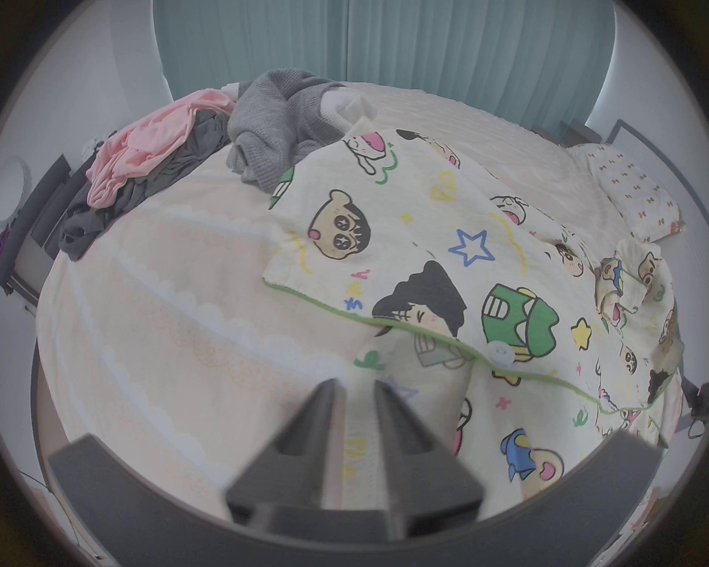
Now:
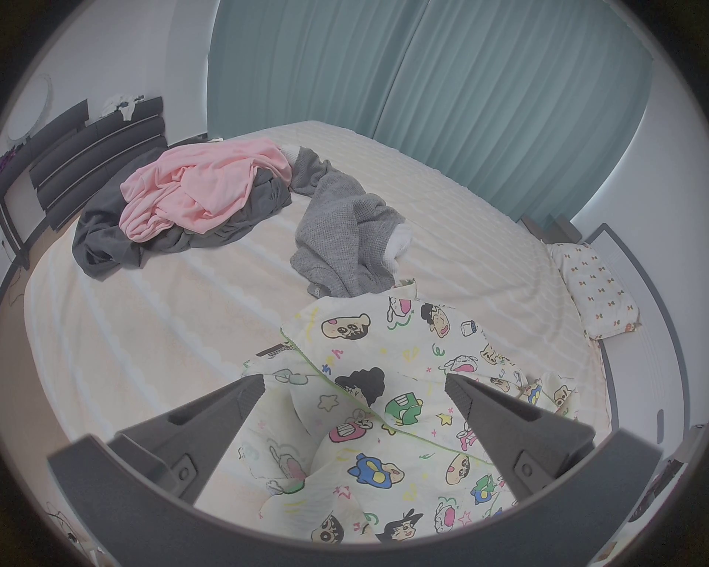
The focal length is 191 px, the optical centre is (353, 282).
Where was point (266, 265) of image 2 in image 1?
[207, 180]
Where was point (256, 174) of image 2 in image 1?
[196, 114]
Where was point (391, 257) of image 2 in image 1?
[332, 110]
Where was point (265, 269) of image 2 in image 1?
[205, 183]
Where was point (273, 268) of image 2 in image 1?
[213, 179]
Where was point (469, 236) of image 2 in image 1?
[466, 126]
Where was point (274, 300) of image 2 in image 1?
[206, 201]
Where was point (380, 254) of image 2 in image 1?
[314, 108]
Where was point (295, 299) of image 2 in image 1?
[229, 193]
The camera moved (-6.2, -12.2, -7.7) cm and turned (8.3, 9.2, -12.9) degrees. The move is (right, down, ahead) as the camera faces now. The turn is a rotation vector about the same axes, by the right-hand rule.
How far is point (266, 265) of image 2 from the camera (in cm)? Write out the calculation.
In image 1: (207, 180)
Lens distortion: too large to triangulate
Estimated depth ≈ 25.7 cm
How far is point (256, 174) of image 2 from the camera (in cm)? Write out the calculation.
In image 1: (196, 114)
Lens distortion: too large to triangulate
Estimated depth ≈ 27.5 cm
